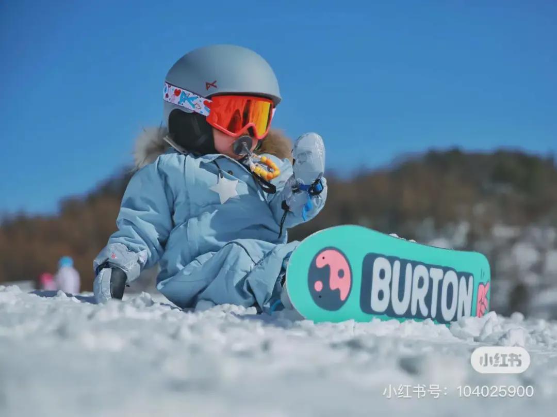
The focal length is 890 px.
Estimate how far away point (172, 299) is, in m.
1.953
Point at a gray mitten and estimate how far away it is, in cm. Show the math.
Position in the image: (308, 158)
Endpoints: (307, 185), (310, 132)
Span in the image = sqrt((310 - 307)**2 + (185 - 132)**2) = 53 px
Physical span ~ 10.8 cm
Depth = focal length * physical span / span in the image = 890 * 10.8 / 53 = 181.4 cm
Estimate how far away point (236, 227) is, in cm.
199.0
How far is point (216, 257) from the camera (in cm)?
190.1
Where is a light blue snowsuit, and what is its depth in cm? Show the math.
Position in the image: (206, 229)
Endpoints: (117, 224), (313, 216)
Span in the image = sqrt((313 - 117)**2 + (224 - 216)**2) = 196 px
Physical span ~ 43.5 cm
Depth = focal length * physical span / span in the image = 890 * 43.5 / 196 = 197.5 cm
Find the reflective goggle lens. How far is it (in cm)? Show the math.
Position in the image: (241, 114)
Endpoints: (210, 111), (271, 117)
Span in the image = sqrt((271 - 210)**2 + (117 - 111)**2) = 61 px
Physical span ~ 13.9 cm
Depth = focal length * physical span / span in the image = 890 * 13.9 / 61 = 202.8 cm
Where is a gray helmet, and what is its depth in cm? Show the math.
Position in the image: (222, 75)
Endpoints: (166, 76), (273, 72)
Span in the image = sqrt((273 - 166)**2 + (76 - 72)**2) = 107 px
Physical span ~ 24.4 cm
Depth = focal length * physical span / span in the image = 890 * 24.4 / 107 = 203.0 cm
